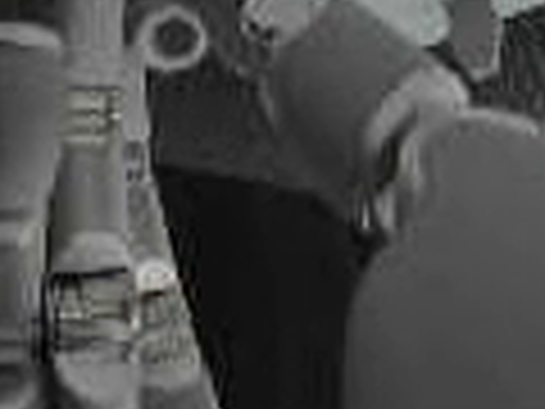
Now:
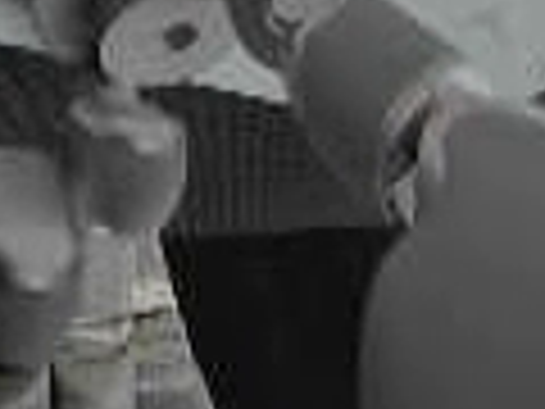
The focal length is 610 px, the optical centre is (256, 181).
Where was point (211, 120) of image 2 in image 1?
out of view
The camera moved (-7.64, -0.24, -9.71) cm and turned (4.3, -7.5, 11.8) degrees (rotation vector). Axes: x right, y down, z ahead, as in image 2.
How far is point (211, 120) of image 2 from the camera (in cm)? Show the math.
Match in image 1: out of view, so can't triangulate
Depth by eye ~ 23.7 cm
